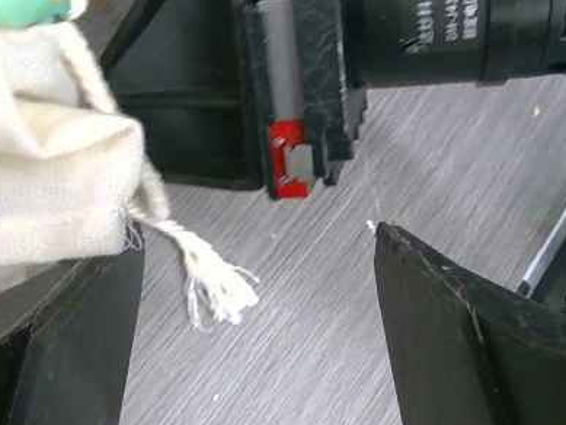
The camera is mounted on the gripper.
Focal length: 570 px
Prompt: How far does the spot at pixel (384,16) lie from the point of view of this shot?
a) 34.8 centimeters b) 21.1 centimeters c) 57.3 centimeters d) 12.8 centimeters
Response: d)

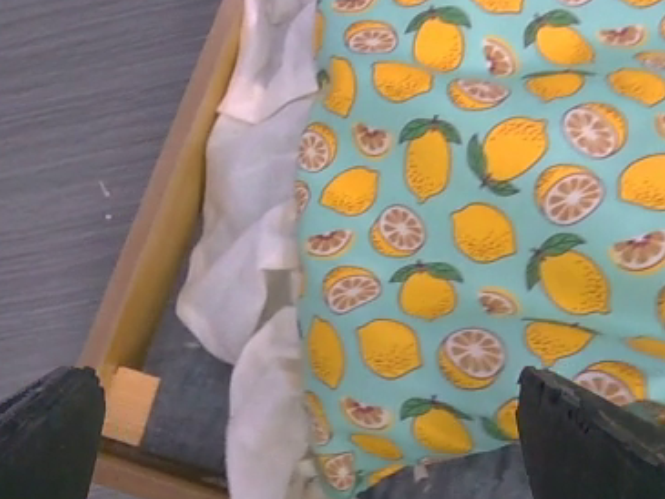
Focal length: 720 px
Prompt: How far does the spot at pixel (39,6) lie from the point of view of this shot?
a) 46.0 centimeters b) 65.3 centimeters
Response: a)

